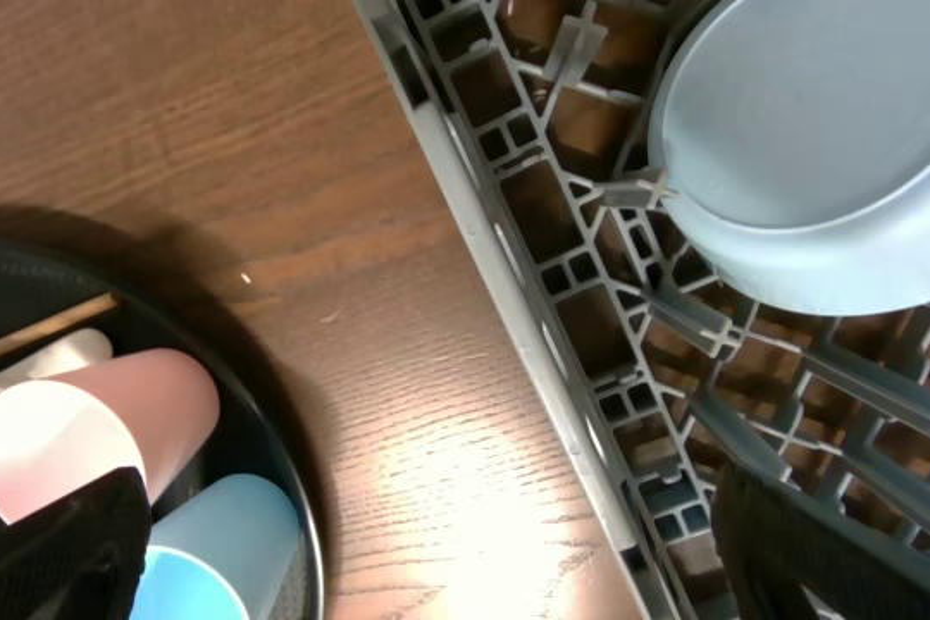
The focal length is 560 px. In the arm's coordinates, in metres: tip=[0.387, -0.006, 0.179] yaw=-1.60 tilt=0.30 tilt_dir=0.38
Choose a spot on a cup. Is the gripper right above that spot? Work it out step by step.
Cup: pixel (126, 412)
Going straight down, the gripper lands at: (477, 319)
Offset right in the picture ≈ -0.135 m
Offset up in the picture ≈ -0.027 m
Picture right, in the arm's axes = (cos(yaw), sin(yaw)) = (cos(-1.60), sin(-1.60)) = (-0.029, -1.000)
Picture up, in the arm's axes = (-sin(yaw), cos(yaw)) = (1.000, -0.029)
Move = offset right × picture right + offset up × picture up = -0.135 × (-0.029, -1.000) + (-0.027) × (1.000, -0.029) = (-0.023, 0.136) m
Target = tip + move = (0.387, -0.006) + (-0.023, 0.136) = (0.364, 0.130) m
Distance to move = √((-0.023)² + 0.136²) = 0.138 m
Lined up (within 0.02 m)? 0.138 ≥ 0.02, so no
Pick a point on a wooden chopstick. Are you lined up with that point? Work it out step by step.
Wooden chopstick: pixel (57, 324)
Going straight down, the gripper lands at: (477, 319)
Offset right in the picture ≈ -0.223 m
Offset up in the picture ≈ -0.008 m
Picture right, in the arm's axes = (cos(yaw), sin(yaw)) = (cos(-1.60), sin(-1.60)) = (-0.029, -1.000)
Picture up, in the arm's axes = (-sin(yaw), cos(yaw)) = (1.000, -0.029)
Move = offset right × picture right + offset up × picture up = -0.223 × (-0.029, -1.000) + (-0.008) × (1.000, -0.029) = (-0.002, 0.223) m
Target = tip + move = (0.387, -0.006) + (-0.002, 0.223) = (0.385, 0.217) m
Distance to move = √((-0.002)² + 0.223²) = 0.223 m
Lined up (within 0.02 m)? 0.223 ≥ 0.02, so no
